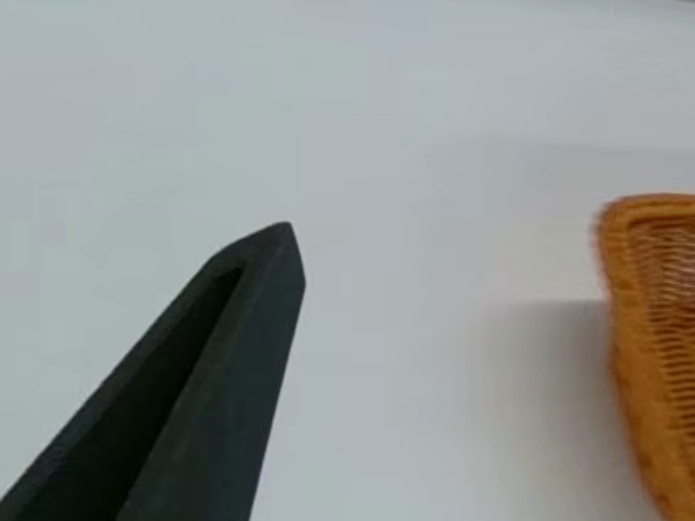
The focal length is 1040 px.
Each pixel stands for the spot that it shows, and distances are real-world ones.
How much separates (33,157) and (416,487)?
0.255 m

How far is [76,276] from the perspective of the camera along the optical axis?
53.9cm

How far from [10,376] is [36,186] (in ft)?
0.353

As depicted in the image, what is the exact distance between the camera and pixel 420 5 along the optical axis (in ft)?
2.324

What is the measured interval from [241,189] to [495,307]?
149 mm

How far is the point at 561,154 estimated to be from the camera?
652 millimetres

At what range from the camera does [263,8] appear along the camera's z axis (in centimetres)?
67.8

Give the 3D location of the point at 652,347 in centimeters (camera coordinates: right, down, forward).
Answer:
(13.9, 4.0, 46.2)

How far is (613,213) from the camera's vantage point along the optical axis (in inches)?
20.15

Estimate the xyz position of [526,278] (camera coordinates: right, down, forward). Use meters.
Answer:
(0.101, 0.010, 0.587)

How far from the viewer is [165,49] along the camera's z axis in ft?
2.100

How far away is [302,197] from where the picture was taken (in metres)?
0.592

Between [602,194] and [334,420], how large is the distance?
23.7 cm

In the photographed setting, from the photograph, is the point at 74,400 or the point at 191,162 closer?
the point at 74,400

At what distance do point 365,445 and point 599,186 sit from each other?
24.1 centimetres

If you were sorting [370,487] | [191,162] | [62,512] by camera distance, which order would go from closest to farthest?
[62,512]
[370,487]
[191,162]

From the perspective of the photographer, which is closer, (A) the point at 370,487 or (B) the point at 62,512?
(B) the point at 62,512

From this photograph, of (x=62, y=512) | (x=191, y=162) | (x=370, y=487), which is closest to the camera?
(x=62, y=512)

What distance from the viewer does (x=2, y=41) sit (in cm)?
62.0

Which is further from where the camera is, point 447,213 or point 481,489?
point 447,213

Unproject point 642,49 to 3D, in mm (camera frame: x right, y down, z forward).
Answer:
(211, -154, 732)

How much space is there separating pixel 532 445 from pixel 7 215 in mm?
276

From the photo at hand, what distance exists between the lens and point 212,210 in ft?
1.893
